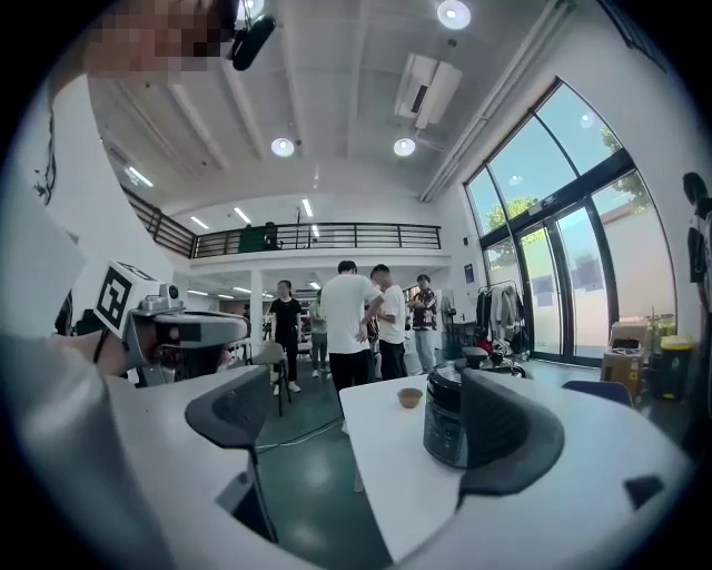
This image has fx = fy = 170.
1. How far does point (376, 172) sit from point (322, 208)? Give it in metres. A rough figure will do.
approximately 2.4 metres
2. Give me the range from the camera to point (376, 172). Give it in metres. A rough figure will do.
approximately 5.1 metres
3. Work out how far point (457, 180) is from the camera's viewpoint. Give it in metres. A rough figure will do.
approximately 4.0 metres
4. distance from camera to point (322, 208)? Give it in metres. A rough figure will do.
approximately 5.8 metres
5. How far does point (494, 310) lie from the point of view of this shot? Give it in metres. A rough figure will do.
approximately 2.8 metres
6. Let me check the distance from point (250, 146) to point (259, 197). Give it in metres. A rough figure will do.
approximately 1.8 metres
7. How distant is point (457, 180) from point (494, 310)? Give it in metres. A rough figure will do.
approximately 3.7 metres
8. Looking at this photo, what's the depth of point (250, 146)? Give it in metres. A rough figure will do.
approximately 4.0 metres
